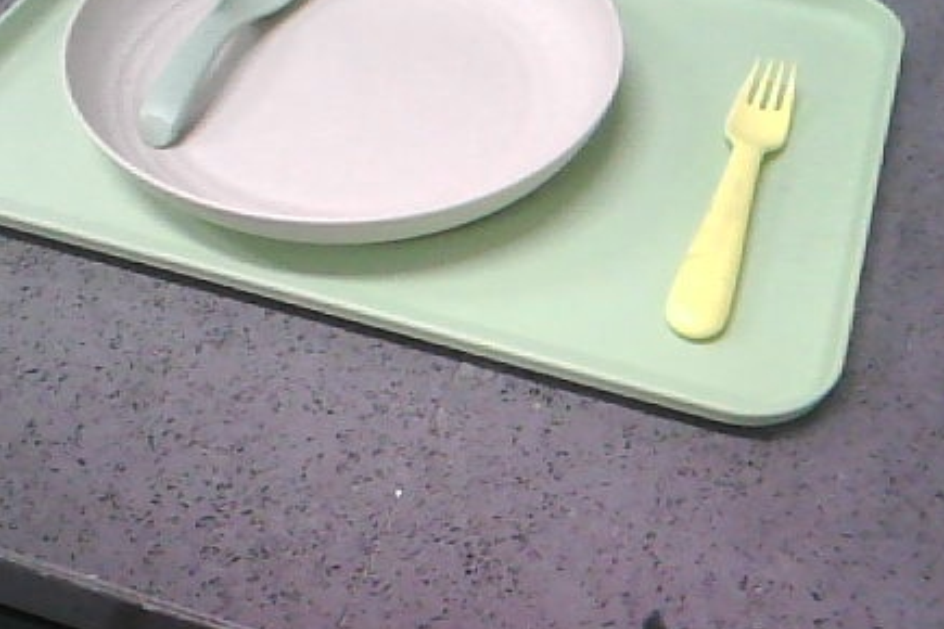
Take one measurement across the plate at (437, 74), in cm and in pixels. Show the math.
Real span ~ 21.2 cm
Edges: (68, 91), (613, 91)
Span in the image = 613 - 68 = 545 px
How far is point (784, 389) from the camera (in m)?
0.371
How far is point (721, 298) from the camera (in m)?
0.388
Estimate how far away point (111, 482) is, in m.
0.345
